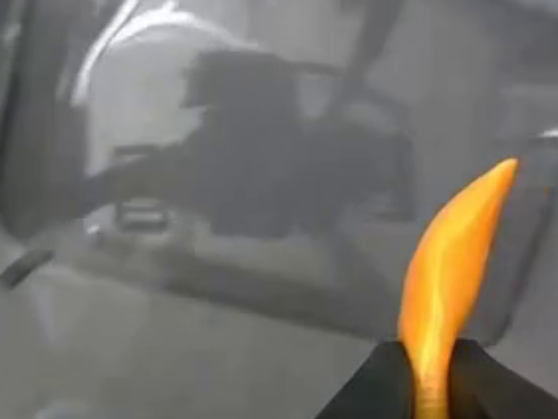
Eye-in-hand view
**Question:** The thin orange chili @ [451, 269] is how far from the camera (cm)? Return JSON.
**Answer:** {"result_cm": 10.2}

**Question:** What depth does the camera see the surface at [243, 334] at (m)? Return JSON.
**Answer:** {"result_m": 0.219}

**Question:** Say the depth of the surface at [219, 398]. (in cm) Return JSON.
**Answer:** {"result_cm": 22.1}

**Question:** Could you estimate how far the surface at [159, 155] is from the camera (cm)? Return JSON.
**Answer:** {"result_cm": 20.8}

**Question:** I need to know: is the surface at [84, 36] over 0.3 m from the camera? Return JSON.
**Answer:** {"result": false}

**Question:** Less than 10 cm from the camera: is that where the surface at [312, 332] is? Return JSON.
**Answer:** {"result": false}

